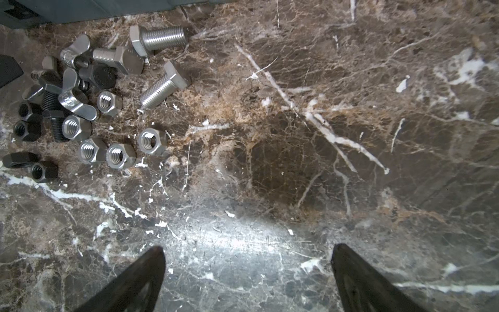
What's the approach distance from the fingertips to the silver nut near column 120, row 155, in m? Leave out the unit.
0.106
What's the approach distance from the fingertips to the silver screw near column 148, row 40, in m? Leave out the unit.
0.133
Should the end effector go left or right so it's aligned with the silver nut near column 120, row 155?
left
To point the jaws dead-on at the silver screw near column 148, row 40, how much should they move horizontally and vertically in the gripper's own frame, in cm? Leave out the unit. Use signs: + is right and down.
(-9.8, -10.4)
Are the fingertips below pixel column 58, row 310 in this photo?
no
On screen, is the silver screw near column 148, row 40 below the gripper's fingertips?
no
